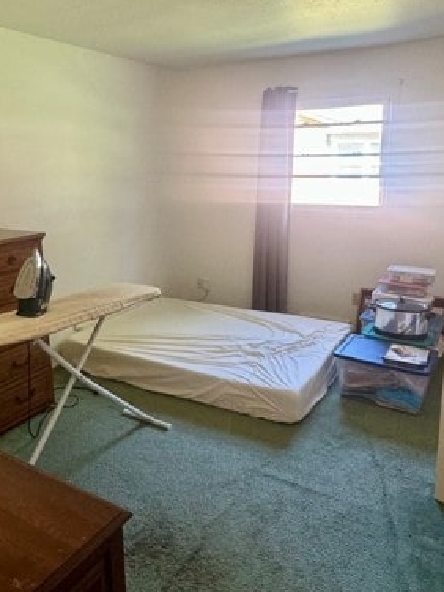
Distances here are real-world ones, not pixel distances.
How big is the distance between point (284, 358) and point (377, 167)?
6.01ft

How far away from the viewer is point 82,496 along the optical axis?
123 cm

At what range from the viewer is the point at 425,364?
117 inches

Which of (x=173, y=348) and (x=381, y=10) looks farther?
(x=173, y=348)

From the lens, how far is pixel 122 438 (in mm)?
2694

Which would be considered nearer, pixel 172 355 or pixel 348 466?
pixel 348 466

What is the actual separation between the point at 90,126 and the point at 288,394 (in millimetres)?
2577

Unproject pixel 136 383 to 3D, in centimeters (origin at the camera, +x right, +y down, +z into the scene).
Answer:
(-59, 57, 329)

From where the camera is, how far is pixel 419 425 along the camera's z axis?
9.59ft

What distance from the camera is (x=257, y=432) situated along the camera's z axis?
2807 millimetres

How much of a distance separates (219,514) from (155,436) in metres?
0.66

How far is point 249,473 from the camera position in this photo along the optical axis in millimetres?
2459

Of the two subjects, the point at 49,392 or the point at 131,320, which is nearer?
the point at 49,392

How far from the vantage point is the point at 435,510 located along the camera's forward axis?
2251 mm

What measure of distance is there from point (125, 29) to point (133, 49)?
0.64m

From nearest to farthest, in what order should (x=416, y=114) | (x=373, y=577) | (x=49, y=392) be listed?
(x=373, y=577), (x=49, y=392), (x=416, y=114)

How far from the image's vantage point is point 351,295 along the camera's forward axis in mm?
4255

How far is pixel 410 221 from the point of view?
390 cm

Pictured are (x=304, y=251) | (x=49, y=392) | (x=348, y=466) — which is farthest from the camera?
(x=304, y=251)

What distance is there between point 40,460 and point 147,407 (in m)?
0.74

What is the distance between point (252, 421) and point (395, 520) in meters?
0.95

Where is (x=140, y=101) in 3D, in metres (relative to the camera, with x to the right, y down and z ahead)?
(-0.75, -1.78, 4.24)

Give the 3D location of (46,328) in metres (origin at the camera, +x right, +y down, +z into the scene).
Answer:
(-0.74, 0.13, 2.00)
